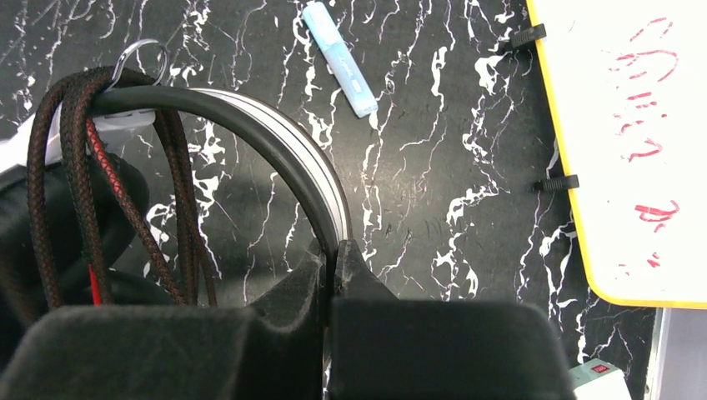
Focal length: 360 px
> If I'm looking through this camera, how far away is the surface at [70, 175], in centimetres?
13.0 cm
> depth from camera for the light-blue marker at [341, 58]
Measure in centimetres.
34.7 cm
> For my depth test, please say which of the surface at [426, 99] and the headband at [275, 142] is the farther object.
The surface at [426, 99]
